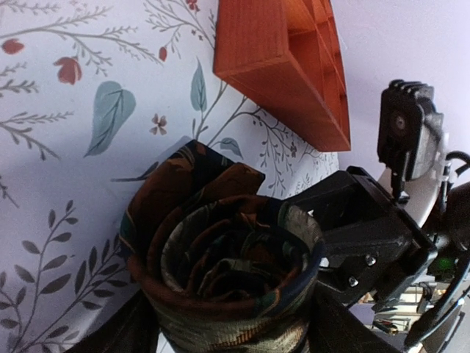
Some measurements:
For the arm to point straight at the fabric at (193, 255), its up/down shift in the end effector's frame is 20mm up.
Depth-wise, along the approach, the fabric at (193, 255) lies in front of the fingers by 6mm.
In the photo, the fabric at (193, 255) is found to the left of the gripper.
